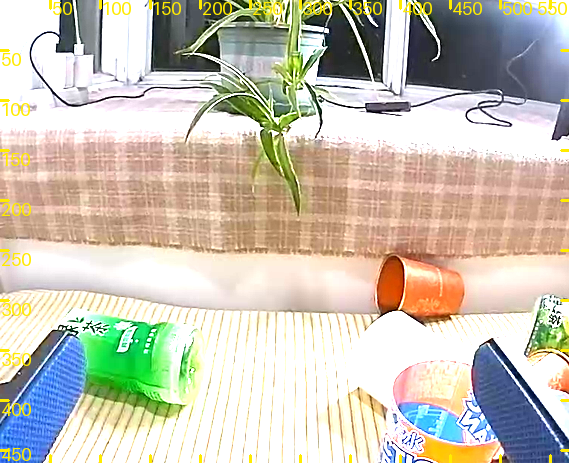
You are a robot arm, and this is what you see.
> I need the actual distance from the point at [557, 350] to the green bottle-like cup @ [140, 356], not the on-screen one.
approximately 0.346 m
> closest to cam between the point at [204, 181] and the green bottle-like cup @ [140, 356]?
the green bottle-like cup @ [140, 356]
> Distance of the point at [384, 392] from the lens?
approximately 0.344 m
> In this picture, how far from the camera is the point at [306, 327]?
approximately 0.486 m
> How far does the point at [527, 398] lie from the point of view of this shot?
approximately 0.080 m
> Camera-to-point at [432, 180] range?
approximately 0.484 m
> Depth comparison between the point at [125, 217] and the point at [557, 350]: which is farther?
the point at [125, 217]
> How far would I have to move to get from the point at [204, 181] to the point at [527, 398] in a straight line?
approximately 0.426 m
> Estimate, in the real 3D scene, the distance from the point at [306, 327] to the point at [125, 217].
approximately 0.227 m
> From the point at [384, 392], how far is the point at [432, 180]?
approximately 0.242 m
